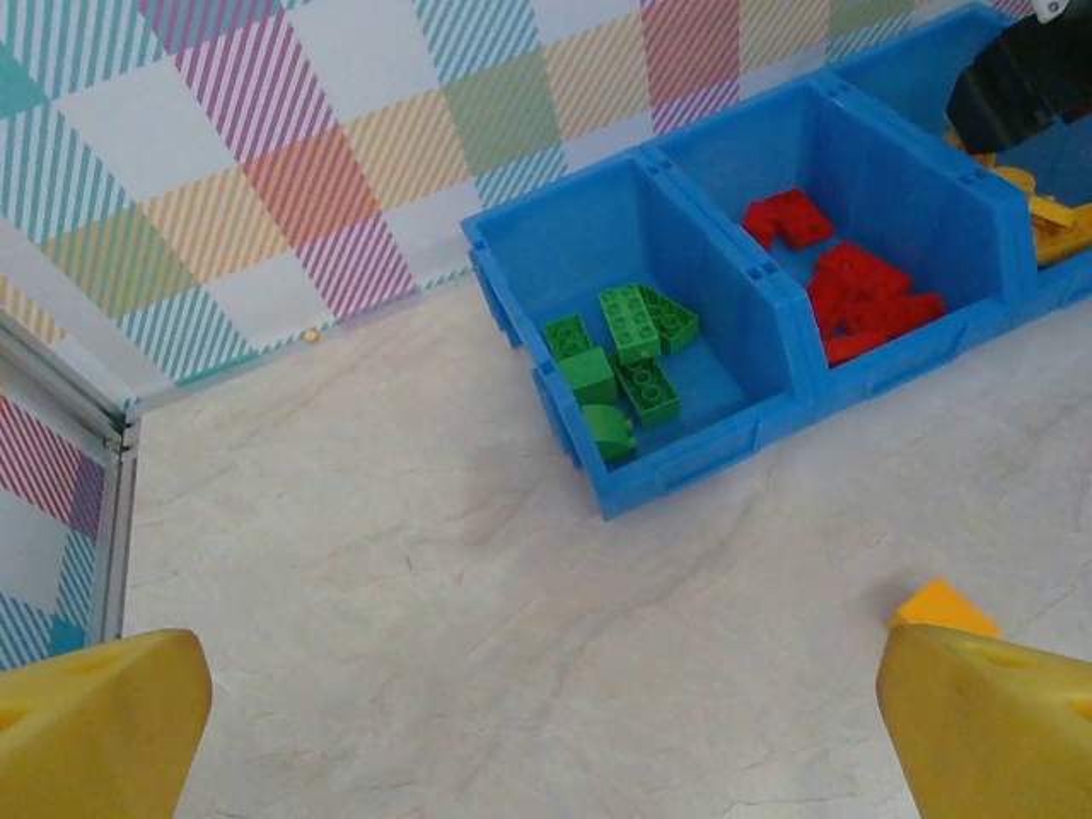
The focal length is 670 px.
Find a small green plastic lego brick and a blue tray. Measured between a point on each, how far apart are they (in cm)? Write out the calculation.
Small green plastic lego brick: pixel (632, 325), depth ≈ 50.0 cm
Blue tray: pixel (847, 135), depth ≈ 50.4 cm
Difference across the image ≈ 21.9 cm
Depth difference = 50.4 - 50.0 = 0.4 cm
Total distance = √(difference across the image² + depth difference²) = √(21.9² + 0.4²) = 21.9 cm
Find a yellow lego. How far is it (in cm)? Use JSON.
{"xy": [939, 604], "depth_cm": 35.5}
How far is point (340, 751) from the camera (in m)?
0.409
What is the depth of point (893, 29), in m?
0.625
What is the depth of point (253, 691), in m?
0.444
